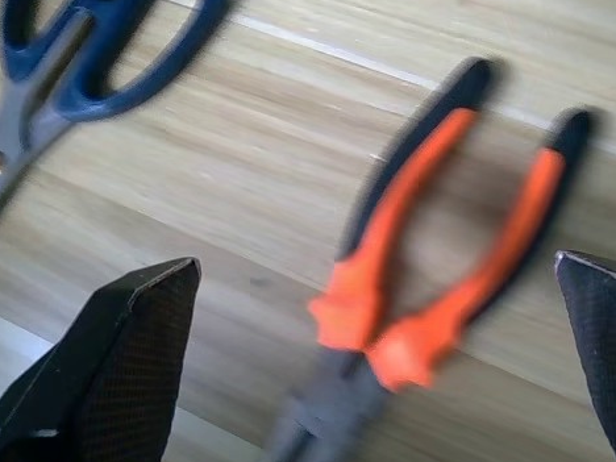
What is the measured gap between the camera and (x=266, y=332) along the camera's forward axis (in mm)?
181

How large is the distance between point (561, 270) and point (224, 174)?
0.124m

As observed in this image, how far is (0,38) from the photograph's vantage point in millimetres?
201

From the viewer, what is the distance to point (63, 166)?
0.666 ft

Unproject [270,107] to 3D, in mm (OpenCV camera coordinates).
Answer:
(-13, -45, 188)

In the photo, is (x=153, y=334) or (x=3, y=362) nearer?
(x=153, y=334)

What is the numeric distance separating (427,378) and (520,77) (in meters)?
0.103

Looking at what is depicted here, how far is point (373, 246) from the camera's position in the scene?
0.516 feet

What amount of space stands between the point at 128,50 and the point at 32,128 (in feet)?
0.157

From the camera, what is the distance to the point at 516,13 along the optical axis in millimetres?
172

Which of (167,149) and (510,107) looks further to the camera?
(167,149)

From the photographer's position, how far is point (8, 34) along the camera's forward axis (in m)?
0.203

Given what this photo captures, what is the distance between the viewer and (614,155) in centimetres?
16.0

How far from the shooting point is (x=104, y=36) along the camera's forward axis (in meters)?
0.194

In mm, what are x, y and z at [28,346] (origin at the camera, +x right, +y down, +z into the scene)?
(-106, 44, 199)

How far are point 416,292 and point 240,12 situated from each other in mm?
121
